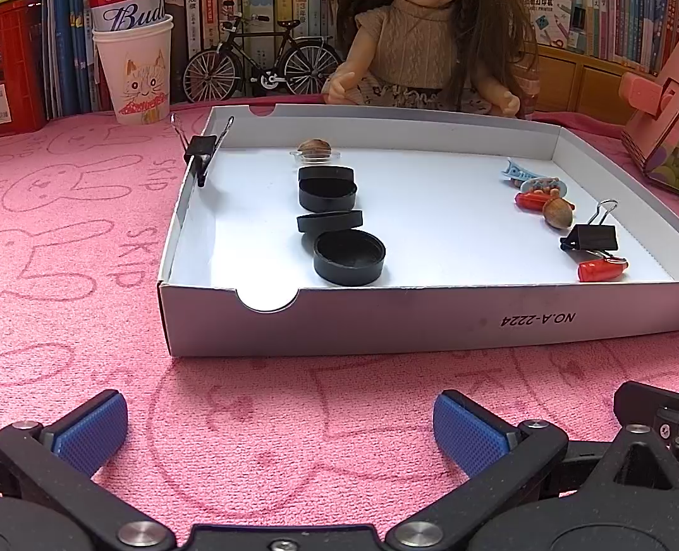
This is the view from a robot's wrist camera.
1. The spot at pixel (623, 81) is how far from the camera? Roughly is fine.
The camera is 41 centimeters from the spot at pixel (623, 81).
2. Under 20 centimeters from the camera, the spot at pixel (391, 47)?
nope
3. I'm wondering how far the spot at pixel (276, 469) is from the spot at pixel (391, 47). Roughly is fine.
It comes to 38 centimeters.
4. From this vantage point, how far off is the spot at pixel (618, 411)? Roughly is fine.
Around 16 centimeters.
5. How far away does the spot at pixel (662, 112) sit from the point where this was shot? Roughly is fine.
Looks like 38 centimeters.
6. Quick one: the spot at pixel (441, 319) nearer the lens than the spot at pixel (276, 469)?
nope
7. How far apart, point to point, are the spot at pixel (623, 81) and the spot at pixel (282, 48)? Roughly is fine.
approx 37 centimeters
